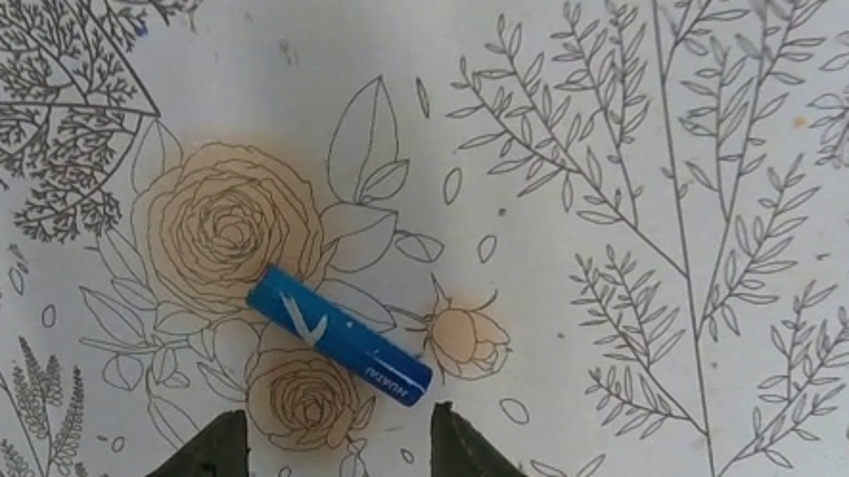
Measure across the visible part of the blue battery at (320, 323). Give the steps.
Actual size ~ 4.3 cm
Edges: (258, 283), (424, 391)
Size in pixels = sqrt((424 - 258)**2 + (391 - 283)**2) = 198 px
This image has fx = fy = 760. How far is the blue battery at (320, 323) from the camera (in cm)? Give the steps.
Distance from the camera = focal length * actual size / size in pixels = 760 * 4.3 / 198 = 16.5 cm
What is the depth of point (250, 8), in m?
0.146
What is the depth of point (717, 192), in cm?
15.6
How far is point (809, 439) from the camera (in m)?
0.176
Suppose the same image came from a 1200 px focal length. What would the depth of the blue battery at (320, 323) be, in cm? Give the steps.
Distance from the camera = focal length * actual size / size in pixels = 1200 * 4.3 / 198 = 26.1 cm
